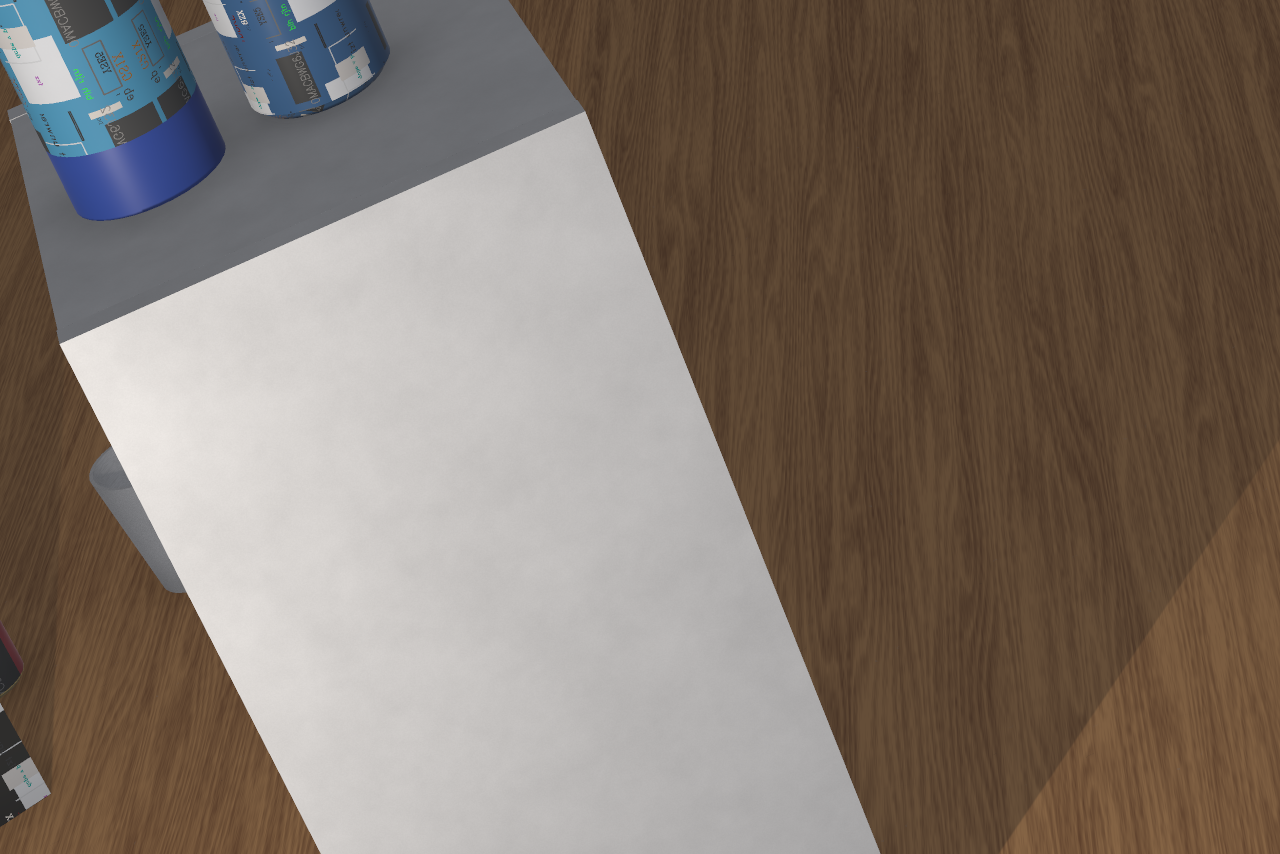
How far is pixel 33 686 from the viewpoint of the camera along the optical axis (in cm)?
252.3

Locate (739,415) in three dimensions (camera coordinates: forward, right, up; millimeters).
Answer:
(2498, 77, 9)

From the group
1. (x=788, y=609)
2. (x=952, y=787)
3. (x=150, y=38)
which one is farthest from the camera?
(x=788, y=609)

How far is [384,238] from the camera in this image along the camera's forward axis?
5.295ft

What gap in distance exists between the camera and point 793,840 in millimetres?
1838

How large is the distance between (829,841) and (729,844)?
6.0cm

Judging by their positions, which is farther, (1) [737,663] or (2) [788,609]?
(2) [788,609]

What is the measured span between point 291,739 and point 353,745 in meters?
0.034

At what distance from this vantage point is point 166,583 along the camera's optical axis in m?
2.566

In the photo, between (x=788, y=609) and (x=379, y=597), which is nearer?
(x=379, y=597)

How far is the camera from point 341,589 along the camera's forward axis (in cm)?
169.4

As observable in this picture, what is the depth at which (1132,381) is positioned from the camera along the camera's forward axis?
2348mm

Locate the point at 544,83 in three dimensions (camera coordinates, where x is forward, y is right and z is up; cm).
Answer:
(165.8, -4.9, 17.7)

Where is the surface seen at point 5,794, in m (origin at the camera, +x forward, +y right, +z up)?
(2.363, -0.466, -0.270)

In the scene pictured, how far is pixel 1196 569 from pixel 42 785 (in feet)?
2.834

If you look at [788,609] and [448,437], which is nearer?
[448,437]

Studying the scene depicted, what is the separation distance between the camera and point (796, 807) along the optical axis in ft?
6.000

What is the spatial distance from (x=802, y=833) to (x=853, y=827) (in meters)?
0.031

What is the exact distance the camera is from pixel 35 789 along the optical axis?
7.792ft

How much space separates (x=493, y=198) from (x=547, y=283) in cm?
5.7

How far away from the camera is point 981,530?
7.398 ft

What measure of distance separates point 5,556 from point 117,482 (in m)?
0.205

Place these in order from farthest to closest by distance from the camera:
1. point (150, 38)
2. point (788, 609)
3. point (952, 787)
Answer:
1. point (788, 609)
2. point (952, 787)
3. point (150, 38)
